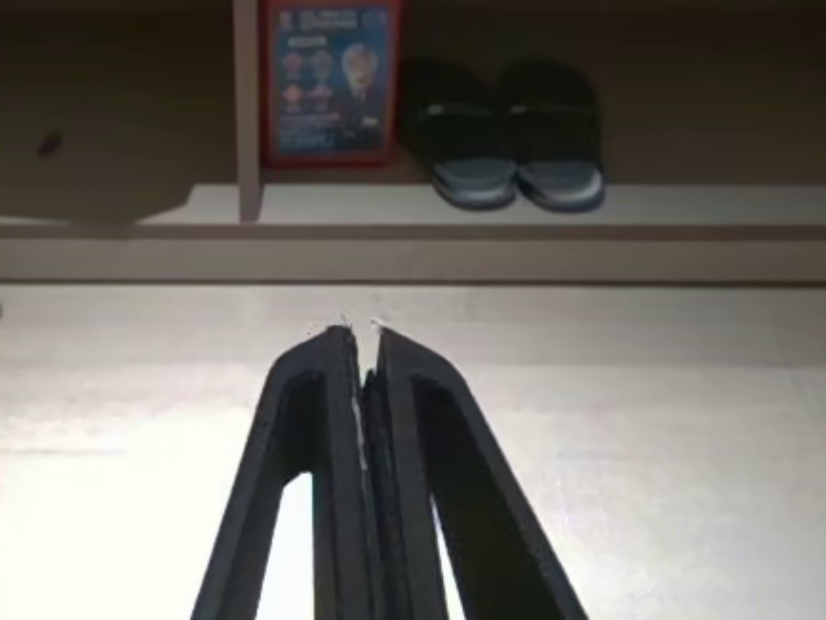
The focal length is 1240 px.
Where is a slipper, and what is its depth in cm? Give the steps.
Location: (455, 128)
Edges: (403, 142), (508, 125)
Span in the image = √((508 - 403)² + (142 - 125)²) = 106 px
Actual span ≈ 11.2 cm
Distance from the camera = focal length · actual span / span in the image = 1240 · 11.2 / 106 = 131.0 cm
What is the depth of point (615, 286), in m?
1.261
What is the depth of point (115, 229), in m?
1.231
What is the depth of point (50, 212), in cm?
124.6
